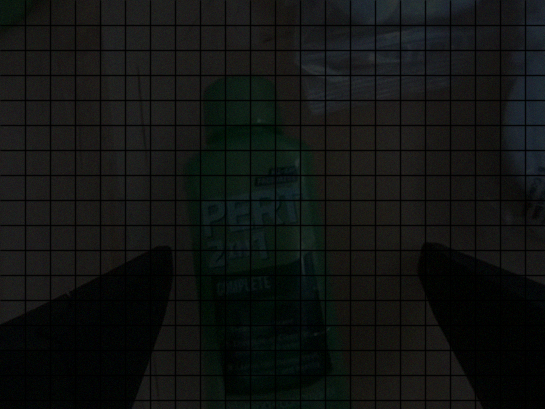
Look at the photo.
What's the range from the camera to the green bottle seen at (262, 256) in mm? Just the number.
87
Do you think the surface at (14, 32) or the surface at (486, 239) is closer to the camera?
surface at (486, 239)
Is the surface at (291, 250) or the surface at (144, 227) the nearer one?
surface at (291, 250)
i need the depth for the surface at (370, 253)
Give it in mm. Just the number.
112
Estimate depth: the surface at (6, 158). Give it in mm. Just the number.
130
